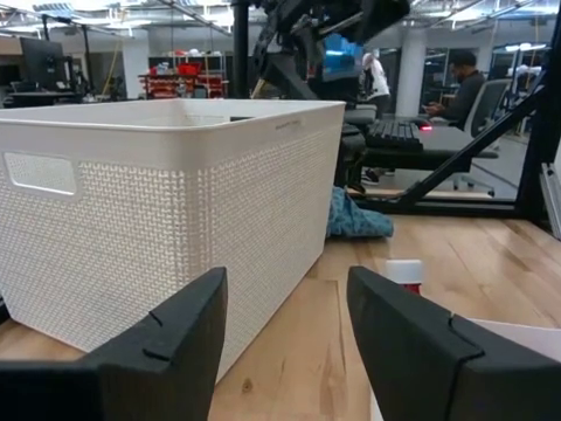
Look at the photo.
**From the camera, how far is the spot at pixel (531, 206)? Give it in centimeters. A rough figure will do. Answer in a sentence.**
The spot at pixel (531, 206) lies at roughly 72 cm from the camera.

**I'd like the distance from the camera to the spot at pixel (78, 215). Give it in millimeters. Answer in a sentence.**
In this image, the depth of the spot at pixel (78, 215) is roughly 271 mm.

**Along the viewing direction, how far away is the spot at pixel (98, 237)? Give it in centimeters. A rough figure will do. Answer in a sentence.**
In camera coordinates, the spot at pixel (98, 237) has a depth of 27 cm.

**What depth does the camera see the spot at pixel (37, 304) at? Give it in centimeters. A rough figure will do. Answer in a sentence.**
Looking through the camera, the spot at pixel (37, 304) is about 34 cm away.

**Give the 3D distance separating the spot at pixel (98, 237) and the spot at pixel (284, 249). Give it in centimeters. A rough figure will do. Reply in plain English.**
Straight-line distance, the spot at pixel (98, 237) to the spot at pixel (284, 249): 19 cm.

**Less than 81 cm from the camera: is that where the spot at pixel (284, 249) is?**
Yes.

